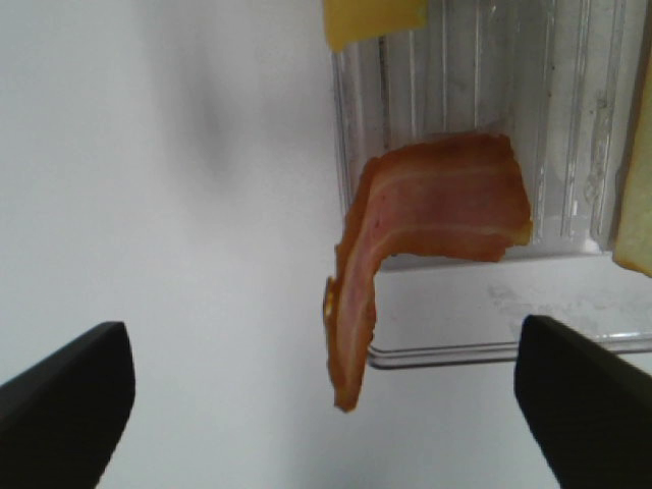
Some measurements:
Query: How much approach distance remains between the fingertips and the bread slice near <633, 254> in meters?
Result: About 0.065m
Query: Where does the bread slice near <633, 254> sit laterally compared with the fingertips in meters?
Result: Right 0.113m
